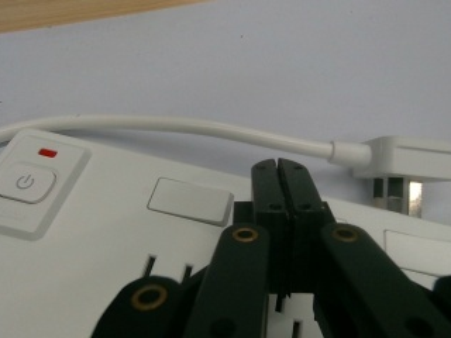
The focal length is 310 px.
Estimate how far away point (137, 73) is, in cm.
18.2
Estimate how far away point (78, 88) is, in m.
0.17
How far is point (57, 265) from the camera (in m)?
0.10
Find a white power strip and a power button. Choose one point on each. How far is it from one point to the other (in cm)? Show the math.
White power strip: at (72, 202), depth ≈ 10.9 cm
Power button: at (26, 182), depth ≈ 10.8 cm
Gap across the image ≈ 1.8 cm
Depth gap = 10.9 - 10.8 = 0.1 cm
Distance = √(gap across the image² + depth gap²) = √(1.8² + 0.1²) = 1.8 cm
